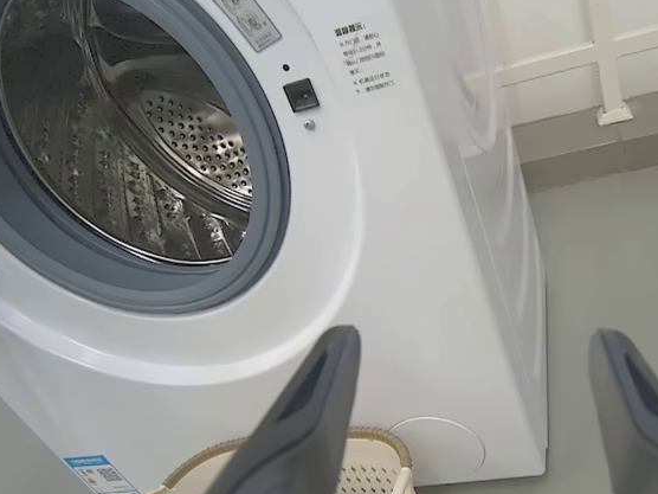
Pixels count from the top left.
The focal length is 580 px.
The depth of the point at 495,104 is 64.6 cm.
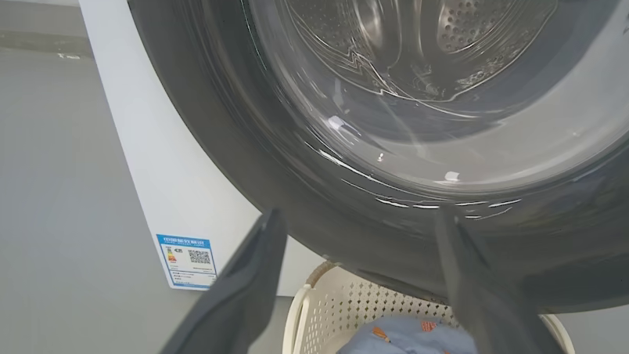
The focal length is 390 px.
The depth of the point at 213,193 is 44.8 cm.
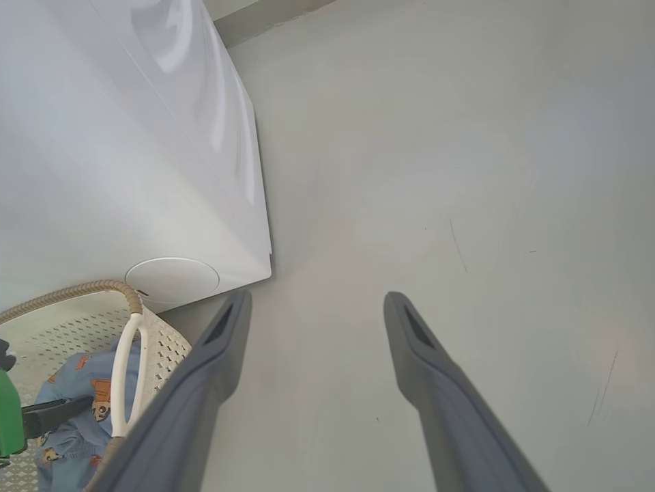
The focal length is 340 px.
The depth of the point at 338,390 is 35.5 cm.
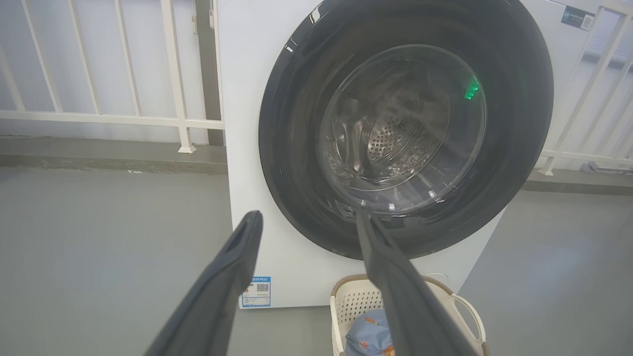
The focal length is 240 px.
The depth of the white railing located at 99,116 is 96.0 cm.
